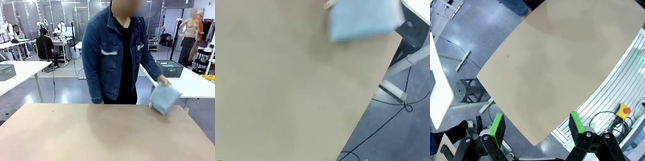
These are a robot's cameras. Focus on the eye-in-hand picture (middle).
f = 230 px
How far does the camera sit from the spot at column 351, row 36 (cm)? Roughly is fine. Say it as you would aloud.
Fifty-eight centimetres.
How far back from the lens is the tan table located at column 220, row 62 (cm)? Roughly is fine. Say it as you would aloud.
Fifty-five centimetres.
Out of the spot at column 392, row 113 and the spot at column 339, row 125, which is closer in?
The spot at column 339, row 125.
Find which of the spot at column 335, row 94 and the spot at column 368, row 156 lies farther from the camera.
The spot at column 368, row 156.
